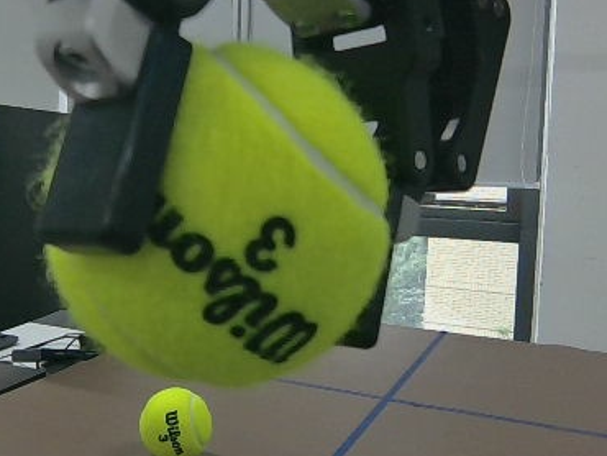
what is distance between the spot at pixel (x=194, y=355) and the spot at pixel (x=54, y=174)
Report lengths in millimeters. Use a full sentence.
Measured in 3D, the distance from the spot at pixel (x=194, y=355) to the spot at pixel (x=54, y=174) is 44mm.
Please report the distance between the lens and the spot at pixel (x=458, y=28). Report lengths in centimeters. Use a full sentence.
From the viewpoint of this photo, the spot at pixel (x=458, y=28) is 21.7cm away.
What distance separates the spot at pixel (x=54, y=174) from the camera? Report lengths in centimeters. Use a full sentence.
From the viewpoint of this photo, the spot at pixel (x=54, y=174) is 13.5cm away.
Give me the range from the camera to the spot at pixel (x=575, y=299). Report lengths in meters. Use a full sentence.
The range from the camera to the spot at pixel (x=575, y=299) is 2.450m.
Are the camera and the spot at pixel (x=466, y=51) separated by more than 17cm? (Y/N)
Y.
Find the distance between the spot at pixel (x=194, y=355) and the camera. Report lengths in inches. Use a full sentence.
Seen from the camera, the spot at pixel (x=194, y=355) lies at a depth of 5.8in.
